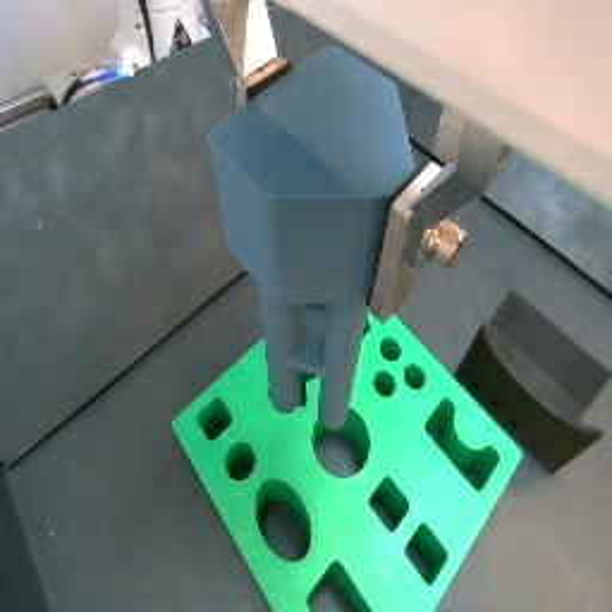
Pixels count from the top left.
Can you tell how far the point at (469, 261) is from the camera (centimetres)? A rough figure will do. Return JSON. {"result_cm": 51}
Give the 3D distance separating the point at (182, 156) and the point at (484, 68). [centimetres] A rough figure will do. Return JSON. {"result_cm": 42}
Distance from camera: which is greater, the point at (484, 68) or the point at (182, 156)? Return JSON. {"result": "point at (182, 156)"}
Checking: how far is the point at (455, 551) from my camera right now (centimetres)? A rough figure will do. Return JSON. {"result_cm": 30}
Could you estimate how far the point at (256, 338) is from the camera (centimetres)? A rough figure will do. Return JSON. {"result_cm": 44}
